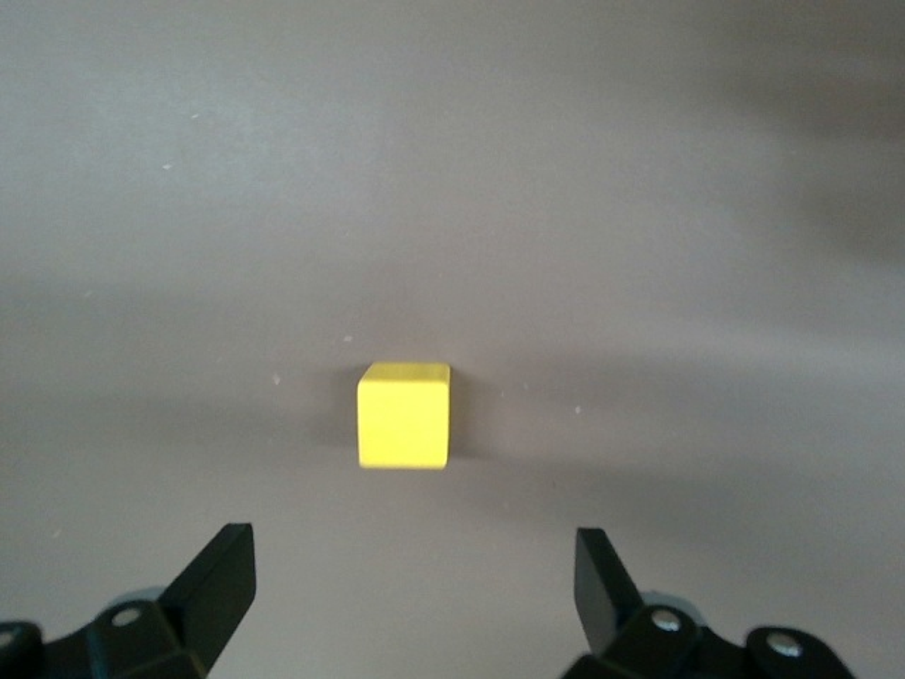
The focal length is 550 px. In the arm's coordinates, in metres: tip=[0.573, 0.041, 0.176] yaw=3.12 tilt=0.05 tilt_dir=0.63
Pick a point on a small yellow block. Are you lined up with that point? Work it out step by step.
Small yellow block: at (403, 396)
Spot straight below the gripper: (443, 413)
Offset right in the image ≈ -0.022 m
Offset up in the image ≈ 0.010 m
Image right, in the arm's axes = (cos(yaw), sin(yaw)) = (cos(3.12), sin(3.12)) = (-1.000, 0.022)
Image up, in the arm's axes = (-sin(yaw), cos(yaw)) = (-0.022, -1.000)
Move = offset right × image right + offset up × image up = -0.022 × (-1.000, 0.022) + 0.010 × (-0.022, -1.000) = (0.022, -0.010) m
New position = tip + move = (0.573, 0.041) + (0.022, -0.010) = (0.595, 0.031) m
Length of the move = √(0.022² + (-0.010)²) = 0.024 m
Lined up (within 0.02 m)? 0.024 ≥ 0.02, so no
